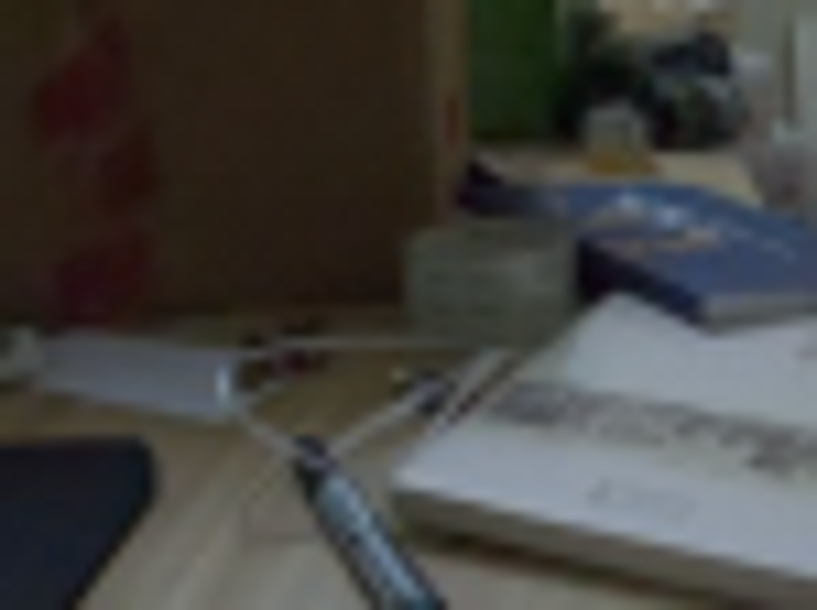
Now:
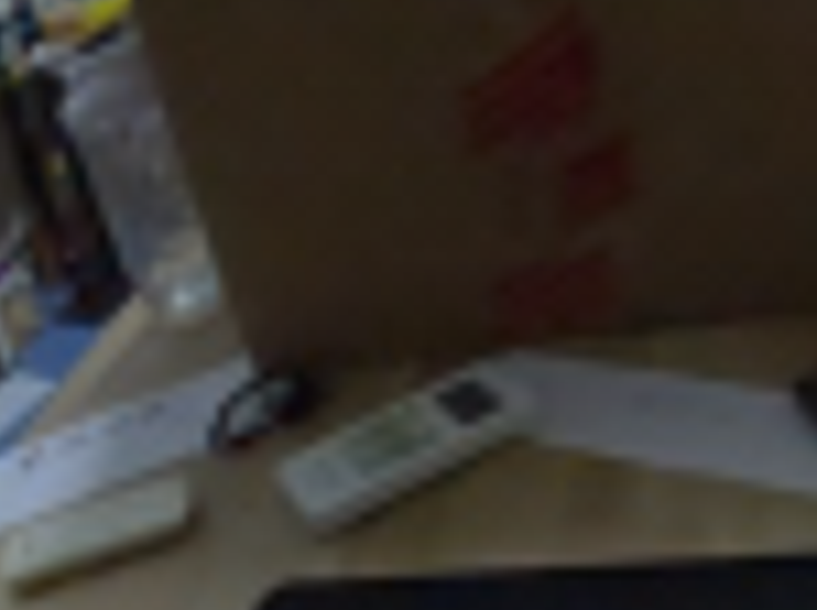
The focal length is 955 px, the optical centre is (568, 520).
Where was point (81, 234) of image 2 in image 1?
out of view
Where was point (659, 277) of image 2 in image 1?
[187, 262]
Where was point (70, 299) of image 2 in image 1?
out of view
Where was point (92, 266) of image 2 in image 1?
out of view
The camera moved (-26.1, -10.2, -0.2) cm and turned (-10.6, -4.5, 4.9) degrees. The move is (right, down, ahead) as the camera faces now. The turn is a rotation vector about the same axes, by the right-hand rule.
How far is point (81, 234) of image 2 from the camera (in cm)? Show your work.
Match in image 1: out of view, so can't triangulate
Depth ≈ 246.1 cm
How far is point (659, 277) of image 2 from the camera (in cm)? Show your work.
Match in image 1: (187, 262)
Lens distortion: too large to triangulate
Depth ≈ 52.2 cm
